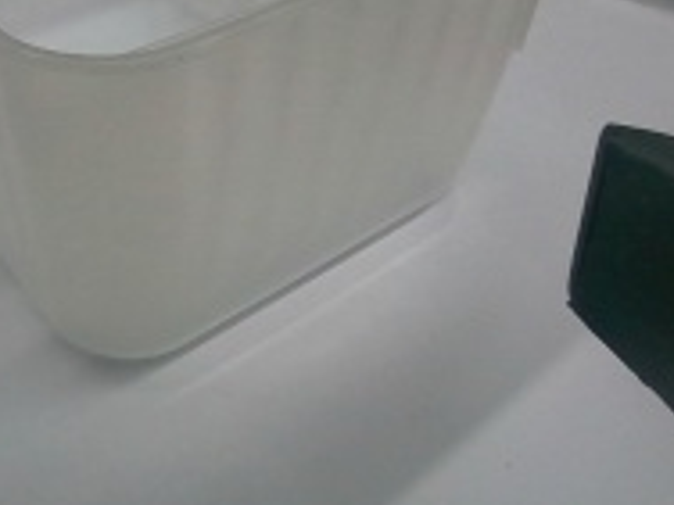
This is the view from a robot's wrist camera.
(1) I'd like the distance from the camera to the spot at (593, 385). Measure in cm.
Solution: 20.0
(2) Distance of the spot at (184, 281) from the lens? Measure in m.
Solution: 0.163
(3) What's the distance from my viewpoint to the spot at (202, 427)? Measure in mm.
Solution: 175
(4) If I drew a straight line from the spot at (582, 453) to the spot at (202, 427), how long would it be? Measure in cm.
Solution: 8.4
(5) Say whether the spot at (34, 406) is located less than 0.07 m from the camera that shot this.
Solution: no
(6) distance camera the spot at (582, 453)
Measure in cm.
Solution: 18.7
